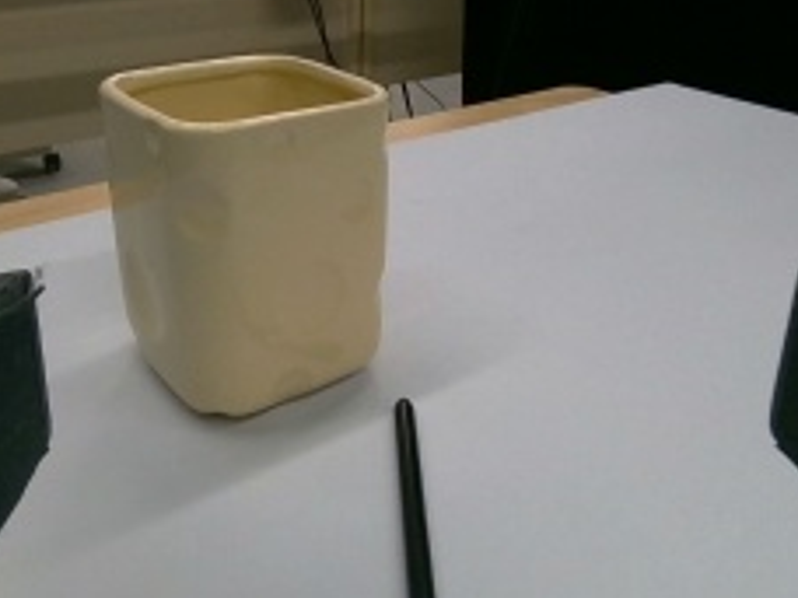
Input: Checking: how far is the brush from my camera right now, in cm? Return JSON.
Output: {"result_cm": 22}
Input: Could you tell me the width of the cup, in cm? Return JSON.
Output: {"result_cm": 10}
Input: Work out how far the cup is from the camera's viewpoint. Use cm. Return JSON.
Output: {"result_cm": 24}
